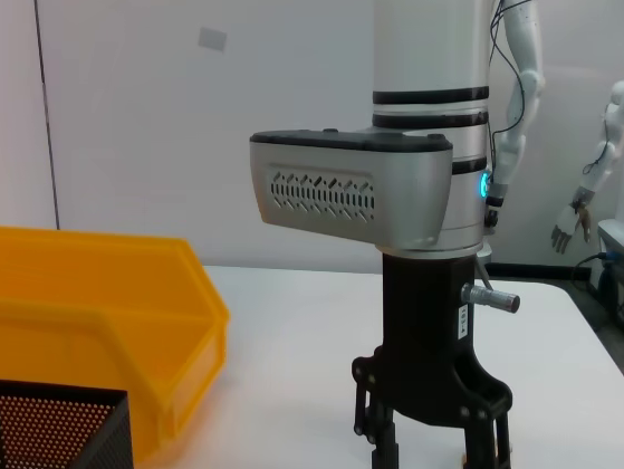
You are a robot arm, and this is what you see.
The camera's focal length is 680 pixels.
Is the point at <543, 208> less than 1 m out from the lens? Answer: No.
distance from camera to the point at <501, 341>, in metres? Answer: Estimated at 0.632 m.
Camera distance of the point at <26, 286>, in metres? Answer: Roughly 0.537 m.
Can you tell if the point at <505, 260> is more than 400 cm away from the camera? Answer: No.
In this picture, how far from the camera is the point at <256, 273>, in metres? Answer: Roughly 0.789 m from the viewpoint.
